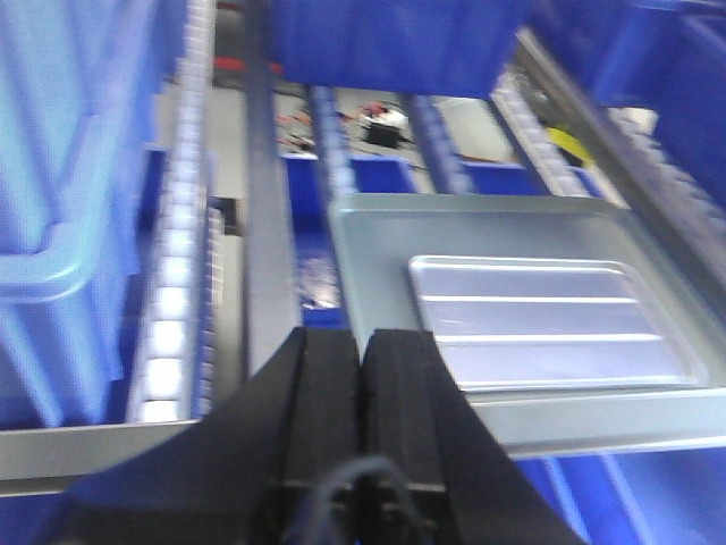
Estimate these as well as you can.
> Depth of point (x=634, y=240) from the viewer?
61.3 cm
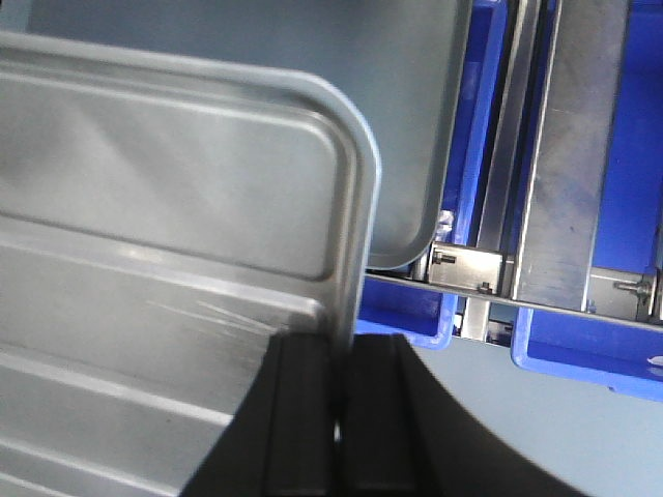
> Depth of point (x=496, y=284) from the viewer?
29.0 cm
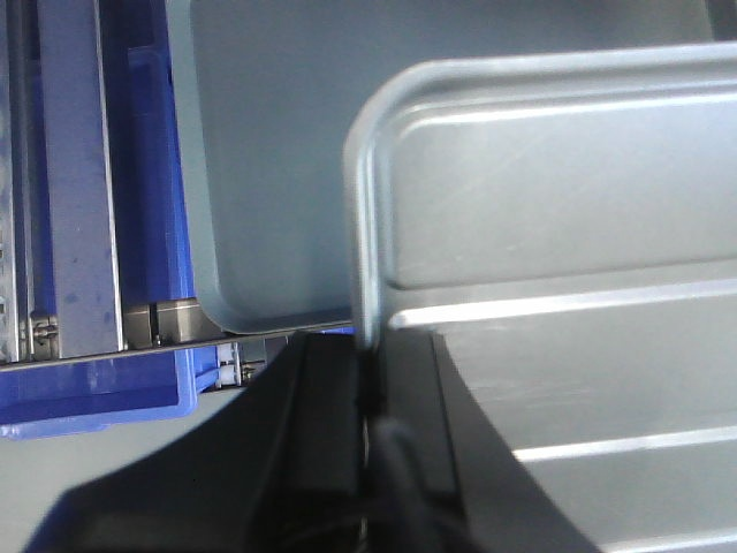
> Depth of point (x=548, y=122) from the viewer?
12.0 cm
